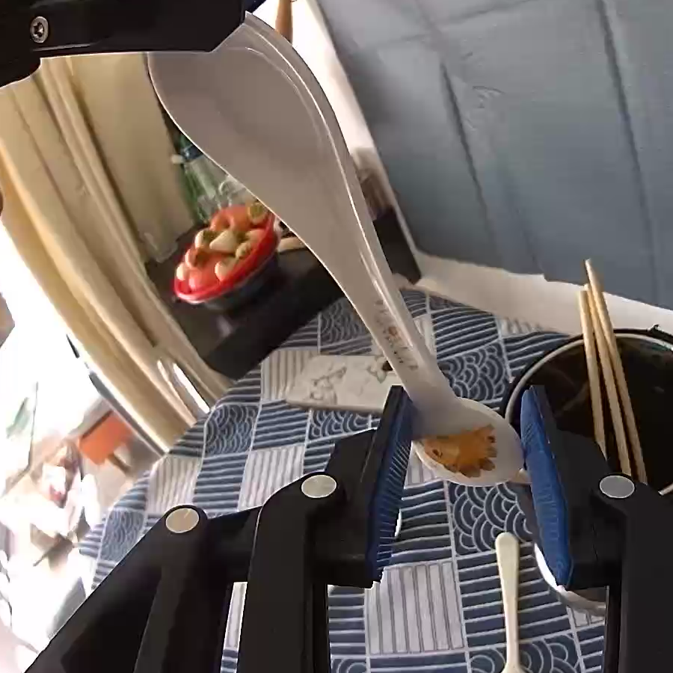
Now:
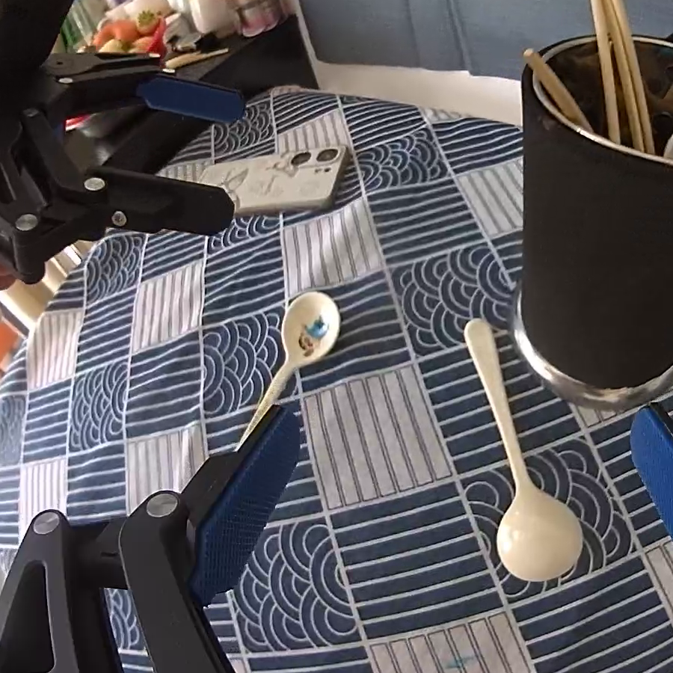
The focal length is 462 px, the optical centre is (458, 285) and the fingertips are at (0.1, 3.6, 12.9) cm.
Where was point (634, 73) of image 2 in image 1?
[618, 374]
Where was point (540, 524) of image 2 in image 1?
out of view
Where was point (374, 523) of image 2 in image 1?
[399, 669]
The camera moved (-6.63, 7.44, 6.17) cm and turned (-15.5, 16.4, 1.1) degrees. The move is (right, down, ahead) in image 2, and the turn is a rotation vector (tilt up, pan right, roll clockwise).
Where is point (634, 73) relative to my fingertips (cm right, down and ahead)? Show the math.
Same point in image 1: (618, 374)
Lens distortion: too large to triangulate
Estimated depth ≈ 18.1 cm
Right of the camera ≈ 7.9 cm
Down from the camera ≈ -9.5 cm
Offset = (right, down, depth) − fingertips = (7.9, -9.5, 18.1) − (0.1, 3.6, 12.9) = (7.8, -13.1, 5.2) cm
Between the fingers? no
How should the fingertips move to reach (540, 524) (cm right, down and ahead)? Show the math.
Same point in image 1: out of view, so can't triangulate
Estimated depth ≈ 19.7 cm
Right of the camera ≈ 3.9 cm
Down from the camera ≈ 11.4 cm
Offset = (right, down, depth) − fingertips = (3.9, 11.4, 19.7) − (0.1, 3.6, 12.9) = (3.8, 7.8, 6.8) cm
Between the fingers? no
